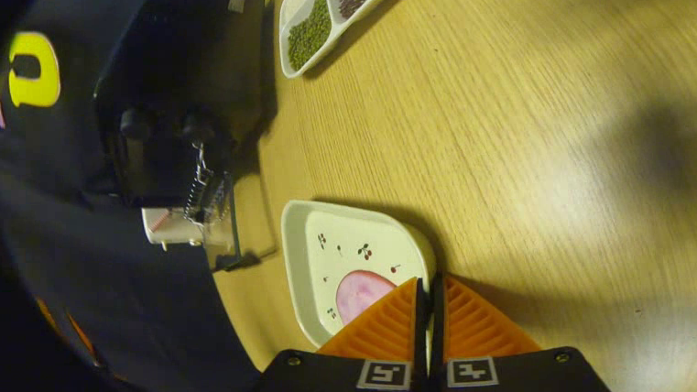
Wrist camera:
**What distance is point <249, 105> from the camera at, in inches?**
11 inches

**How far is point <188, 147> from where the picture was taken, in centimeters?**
30 centimeters

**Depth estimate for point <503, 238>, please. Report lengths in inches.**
5 inches

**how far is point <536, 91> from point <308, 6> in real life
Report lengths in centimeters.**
23 centimeters

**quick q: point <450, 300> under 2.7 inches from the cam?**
no

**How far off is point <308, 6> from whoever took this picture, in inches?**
9 inches

